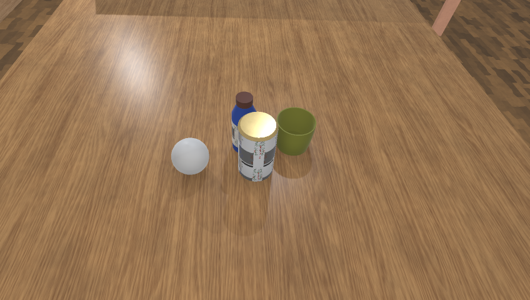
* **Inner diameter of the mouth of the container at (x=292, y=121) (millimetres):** 72 mm
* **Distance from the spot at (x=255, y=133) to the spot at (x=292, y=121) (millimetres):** 173 mm
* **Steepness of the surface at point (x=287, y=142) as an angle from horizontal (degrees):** 87°
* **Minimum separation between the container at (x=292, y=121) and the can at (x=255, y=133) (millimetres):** 30 mm
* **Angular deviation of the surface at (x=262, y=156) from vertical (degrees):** 0°
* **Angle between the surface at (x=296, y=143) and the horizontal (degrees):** 87°
